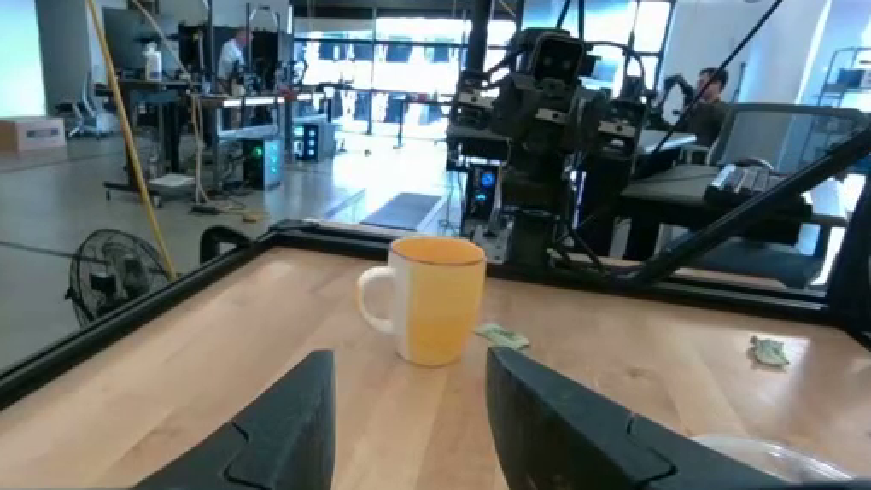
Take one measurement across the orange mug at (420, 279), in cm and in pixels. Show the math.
Actual size ≈ 12.3 cm
Edge pixels: (415, 364), (423, 234)
Size in pixels = √((423 - 415)² + (364 - 234)²) = 130 px
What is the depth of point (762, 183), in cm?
85.4
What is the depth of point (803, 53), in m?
3.780
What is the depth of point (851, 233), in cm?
62.6
